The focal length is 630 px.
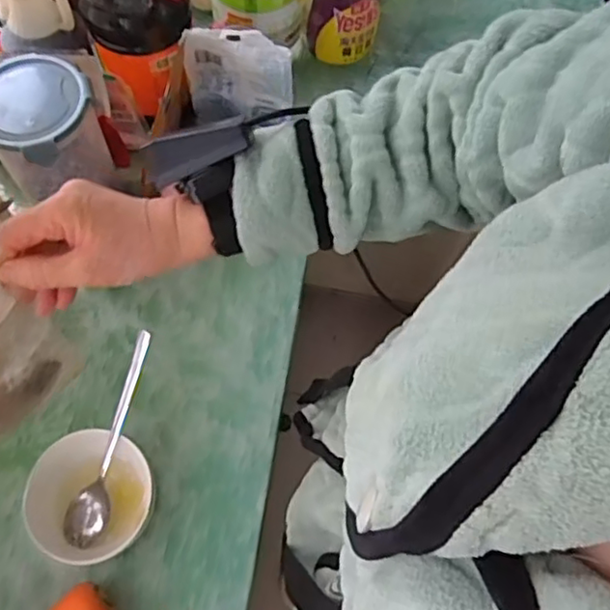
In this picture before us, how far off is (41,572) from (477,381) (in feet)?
1.675

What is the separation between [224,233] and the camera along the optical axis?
1.366 ft

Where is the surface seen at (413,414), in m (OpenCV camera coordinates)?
(0.042, 0.041, 0.249)

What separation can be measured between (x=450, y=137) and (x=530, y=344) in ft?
0.639

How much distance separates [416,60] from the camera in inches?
31.72

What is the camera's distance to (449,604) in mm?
221

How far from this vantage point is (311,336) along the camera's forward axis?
1483 millimetres

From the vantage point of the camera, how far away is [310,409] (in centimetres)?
61.8

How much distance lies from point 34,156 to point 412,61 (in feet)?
1.647

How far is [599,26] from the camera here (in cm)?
28.8

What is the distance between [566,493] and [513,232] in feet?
0.426

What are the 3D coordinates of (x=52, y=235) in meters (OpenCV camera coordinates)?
(-0.162, -0.046, 0.398)

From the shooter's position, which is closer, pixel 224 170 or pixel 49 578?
pixel 224 170

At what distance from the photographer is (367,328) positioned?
58.95 inches

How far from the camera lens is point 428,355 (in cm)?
25.3

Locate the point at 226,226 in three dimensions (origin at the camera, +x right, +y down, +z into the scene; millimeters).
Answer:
(-53, -54, 415)

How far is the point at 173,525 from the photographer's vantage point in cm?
58.8

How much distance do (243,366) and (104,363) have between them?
0.457ft

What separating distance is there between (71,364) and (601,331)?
0.449 metres
